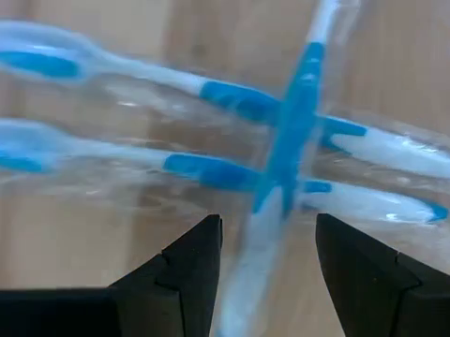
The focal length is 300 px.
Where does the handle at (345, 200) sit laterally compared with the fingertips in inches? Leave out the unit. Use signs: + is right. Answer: 1.2
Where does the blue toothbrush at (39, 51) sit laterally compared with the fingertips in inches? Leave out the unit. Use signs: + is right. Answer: -2.9
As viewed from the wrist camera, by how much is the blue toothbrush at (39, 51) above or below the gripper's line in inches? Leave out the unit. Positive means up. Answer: 2.3
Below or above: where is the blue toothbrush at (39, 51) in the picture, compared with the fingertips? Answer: above
